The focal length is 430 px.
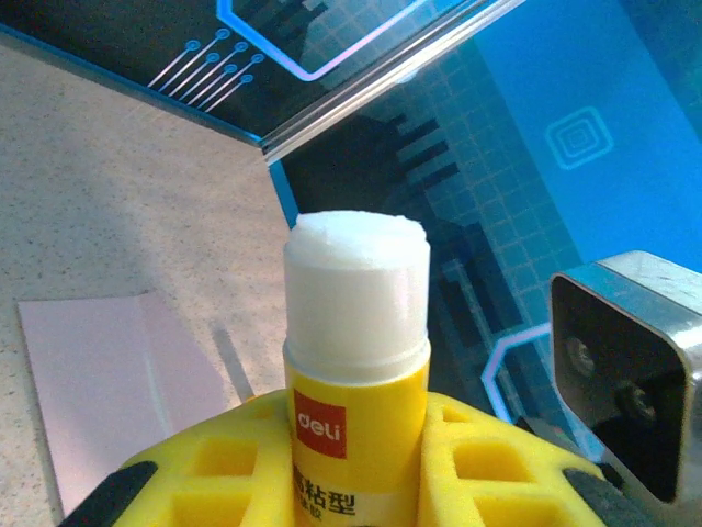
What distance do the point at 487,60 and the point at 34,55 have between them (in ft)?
2.023

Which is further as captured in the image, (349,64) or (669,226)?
(349,64)

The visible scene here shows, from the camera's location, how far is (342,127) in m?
0.808

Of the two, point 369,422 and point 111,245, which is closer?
point 369,422

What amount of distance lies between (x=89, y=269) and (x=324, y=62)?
0.489 meters

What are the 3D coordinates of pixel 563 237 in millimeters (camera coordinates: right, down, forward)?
(318, -38, 636)

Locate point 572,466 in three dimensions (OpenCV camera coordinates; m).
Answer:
(0.034, 0.031, 0.064)

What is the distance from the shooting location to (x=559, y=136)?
0.639 m

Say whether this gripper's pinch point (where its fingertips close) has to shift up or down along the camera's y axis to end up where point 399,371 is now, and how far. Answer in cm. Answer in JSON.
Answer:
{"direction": "up", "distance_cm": 1.8}

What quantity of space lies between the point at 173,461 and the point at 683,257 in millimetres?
693

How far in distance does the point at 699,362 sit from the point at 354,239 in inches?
2.61

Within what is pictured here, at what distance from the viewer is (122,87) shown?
1.818 feet

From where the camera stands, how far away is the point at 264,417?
0.080 meters

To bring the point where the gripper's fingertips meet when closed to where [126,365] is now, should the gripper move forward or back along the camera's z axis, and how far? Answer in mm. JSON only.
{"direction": "forward", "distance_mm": 304}

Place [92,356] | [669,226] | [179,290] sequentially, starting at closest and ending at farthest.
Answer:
[92,356]
[179,290]
[669,226]

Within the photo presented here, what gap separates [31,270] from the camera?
359mm

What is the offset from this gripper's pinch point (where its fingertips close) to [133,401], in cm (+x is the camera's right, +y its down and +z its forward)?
(-20.1, 9.2, 29.5)

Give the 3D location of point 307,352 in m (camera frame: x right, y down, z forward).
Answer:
(-0.007, 0.014, 0.065)

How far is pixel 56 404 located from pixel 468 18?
0.735 metres

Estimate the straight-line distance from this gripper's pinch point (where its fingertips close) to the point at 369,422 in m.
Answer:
0.030

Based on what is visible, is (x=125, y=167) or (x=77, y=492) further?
(x=125, y=167)

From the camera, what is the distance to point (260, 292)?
0.618 m

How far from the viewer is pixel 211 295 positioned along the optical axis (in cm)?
53.0

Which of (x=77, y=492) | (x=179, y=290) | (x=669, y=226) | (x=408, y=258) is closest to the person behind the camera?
(x=408, y=258)

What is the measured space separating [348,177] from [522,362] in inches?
17.31

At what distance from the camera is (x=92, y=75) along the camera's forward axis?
1.694 feet

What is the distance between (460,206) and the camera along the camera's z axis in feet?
2.319
